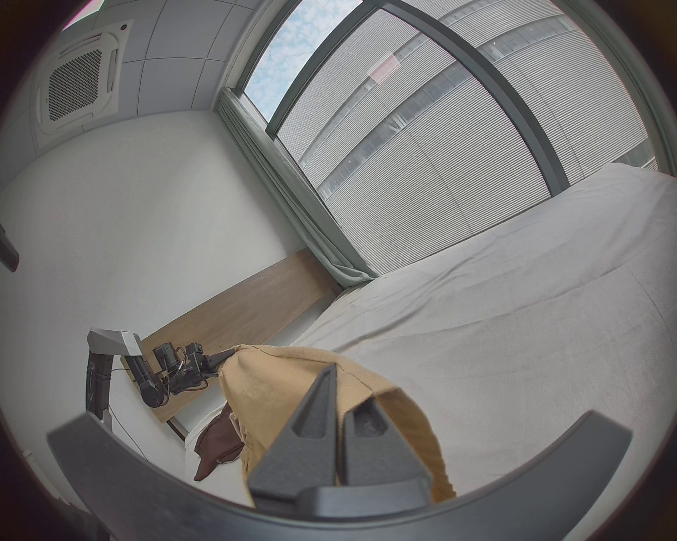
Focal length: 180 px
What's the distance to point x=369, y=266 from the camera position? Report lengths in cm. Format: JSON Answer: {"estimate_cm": 132}
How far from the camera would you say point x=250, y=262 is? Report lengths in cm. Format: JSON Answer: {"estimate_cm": 121}
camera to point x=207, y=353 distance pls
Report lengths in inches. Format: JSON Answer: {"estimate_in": 31}
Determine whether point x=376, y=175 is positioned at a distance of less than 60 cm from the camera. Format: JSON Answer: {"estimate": false}
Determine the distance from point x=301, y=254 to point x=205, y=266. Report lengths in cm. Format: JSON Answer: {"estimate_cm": 70}
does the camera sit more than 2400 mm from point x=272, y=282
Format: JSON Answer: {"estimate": false}
